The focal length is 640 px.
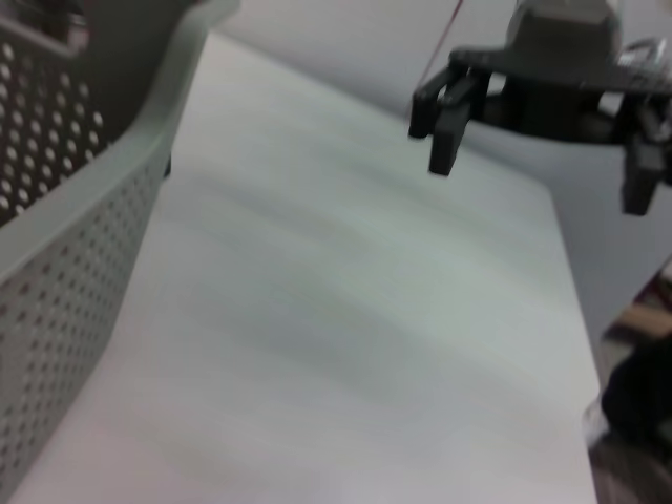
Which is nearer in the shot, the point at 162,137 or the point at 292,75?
the point at 162,137

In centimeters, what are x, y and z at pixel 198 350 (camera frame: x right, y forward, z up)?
(-7.2, 35.5, -5.2)

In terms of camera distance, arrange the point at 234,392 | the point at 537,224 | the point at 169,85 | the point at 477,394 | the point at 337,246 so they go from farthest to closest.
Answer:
the point at 537,224, the point at 337,246, the point at 477,394, the point at 234,392, the point at 169,85

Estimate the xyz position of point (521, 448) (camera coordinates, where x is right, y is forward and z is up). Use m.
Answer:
(0.117, 0.393, -0.118)

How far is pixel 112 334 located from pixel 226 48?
492mm

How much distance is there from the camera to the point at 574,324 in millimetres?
542

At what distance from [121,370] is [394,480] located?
15.2 cm

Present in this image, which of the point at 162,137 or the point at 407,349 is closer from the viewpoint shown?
the point at 162,137

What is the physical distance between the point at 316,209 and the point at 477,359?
178mm

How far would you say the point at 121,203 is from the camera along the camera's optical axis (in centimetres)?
22.3

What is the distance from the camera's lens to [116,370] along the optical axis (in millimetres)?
323

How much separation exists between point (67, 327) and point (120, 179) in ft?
0.218

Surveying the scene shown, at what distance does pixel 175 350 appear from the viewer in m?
0.348

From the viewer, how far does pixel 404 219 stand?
57.4 cm

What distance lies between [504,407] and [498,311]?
110 mm

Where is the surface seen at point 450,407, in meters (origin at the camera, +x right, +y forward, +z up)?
(0.075, 0.398, -0.094)

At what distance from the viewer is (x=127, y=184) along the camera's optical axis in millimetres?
219

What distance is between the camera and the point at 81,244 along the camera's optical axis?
0.202 metres

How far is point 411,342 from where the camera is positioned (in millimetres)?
434

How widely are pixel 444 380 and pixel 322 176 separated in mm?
238

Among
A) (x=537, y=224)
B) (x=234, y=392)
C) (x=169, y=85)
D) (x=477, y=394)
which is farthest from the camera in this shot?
(x=537, y=224)

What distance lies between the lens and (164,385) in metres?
0.327

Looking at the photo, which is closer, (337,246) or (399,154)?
(337,246)
